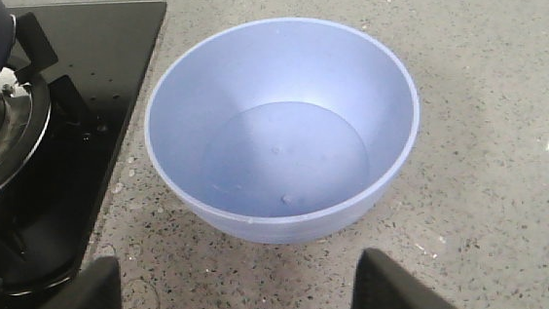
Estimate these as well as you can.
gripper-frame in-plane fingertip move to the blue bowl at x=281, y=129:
right: 3.1 centimeters, down: 2.6 centimeters
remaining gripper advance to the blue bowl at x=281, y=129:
21.6 centimeters
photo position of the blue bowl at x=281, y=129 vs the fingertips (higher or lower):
higher
